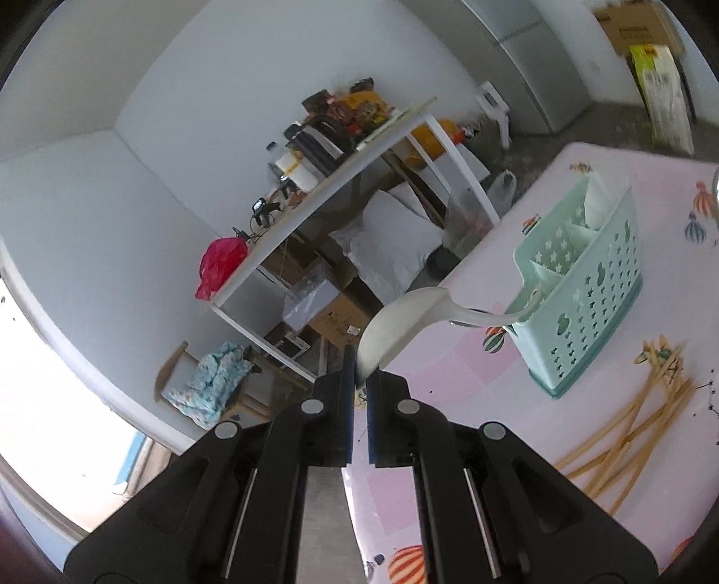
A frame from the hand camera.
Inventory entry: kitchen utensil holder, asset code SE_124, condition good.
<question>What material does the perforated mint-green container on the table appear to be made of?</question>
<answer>Plastic</answer>
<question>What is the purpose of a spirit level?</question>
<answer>A spirit level is used to check whether a surface is horizontal or vertical.</answer>
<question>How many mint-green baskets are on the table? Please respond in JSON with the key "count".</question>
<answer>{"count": 1}</answer>
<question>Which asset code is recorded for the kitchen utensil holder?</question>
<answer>SE_124</answer>
<question>The spoon at [405, 319] is how far from the spot at pixel [196, 121] (feet)?</question>
<answer>8.2 feet or so.</answer>
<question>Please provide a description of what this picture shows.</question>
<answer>A black two-fingered gripper holds a pale spoon above a pink patterned table bearing a mint-green basket and a pile of thin sticks, with a cluttered white-framed shelf in the background.</answer>
